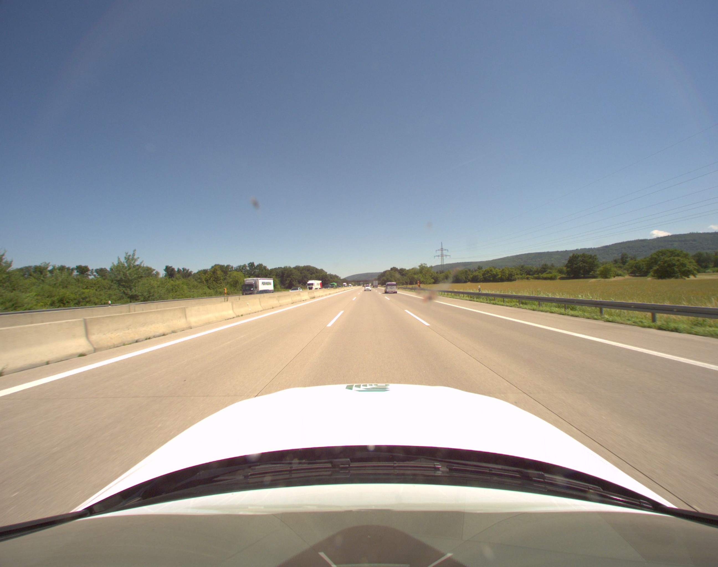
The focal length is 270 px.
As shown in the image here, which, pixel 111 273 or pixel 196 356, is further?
pixel 111 273

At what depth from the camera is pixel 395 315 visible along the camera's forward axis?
1304 cm

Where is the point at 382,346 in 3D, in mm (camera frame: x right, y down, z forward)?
(450, 1549, 6555)

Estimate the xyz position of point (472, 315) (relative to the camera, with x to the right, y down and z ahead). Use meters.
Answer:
(5.11, 1.54, 12.66)

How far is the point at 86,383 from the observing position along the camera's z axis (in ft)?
14.5

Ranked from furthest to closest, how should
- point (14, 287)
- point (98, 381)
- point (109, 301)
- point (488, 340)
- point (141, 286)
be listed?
point (141, 286) → point (109, 301) → point (14, 287) → point (488, 340) → point (98, 381)

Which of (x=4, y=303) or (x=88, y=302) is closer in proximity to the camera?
(x=4, y=303)

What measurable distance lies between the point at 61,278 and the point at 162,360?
41299 millimetres

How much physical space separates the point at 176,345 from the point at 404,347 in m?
5.91

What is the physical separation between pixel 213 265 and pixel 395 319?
61.2m

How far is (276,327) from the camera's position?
32.5ft

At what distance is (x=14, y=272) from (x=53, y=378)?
3613cm

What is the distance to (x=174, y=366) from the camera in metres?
5.22

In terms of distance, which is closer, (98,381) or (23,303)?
(98,381)

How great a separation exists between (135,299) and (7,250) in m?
12.0

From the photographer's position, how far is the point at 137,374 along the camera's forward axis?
477 cm

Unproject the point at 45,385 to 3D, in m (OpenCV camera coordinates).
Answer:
(-5.03, 1.61, 4.24)

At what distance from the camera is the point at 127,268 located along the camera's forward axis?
1388 inches

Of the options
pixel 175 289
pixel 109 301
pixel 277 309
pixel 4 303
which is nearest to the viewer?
pixel 277 309

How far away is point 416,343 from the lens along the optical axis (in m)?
6.82

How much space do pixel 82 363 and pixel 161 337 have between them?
2.96 m

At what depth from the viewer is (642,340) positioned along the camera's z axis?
6.73 meters

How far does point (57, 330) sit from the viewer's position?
233 inches
